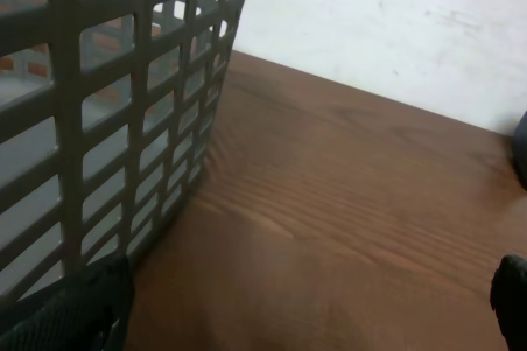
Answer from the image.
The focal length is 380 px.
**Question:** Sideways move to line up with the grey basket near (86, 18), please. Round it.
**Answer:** 6 cm to the left

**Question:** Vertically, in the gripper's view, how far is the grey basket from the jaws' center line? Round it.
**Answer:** 6 cm up

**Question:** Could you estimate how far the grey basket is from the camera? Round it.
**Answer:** Roughly 11 cm

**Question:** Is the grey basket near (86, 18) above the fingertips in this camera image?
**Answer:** Yes

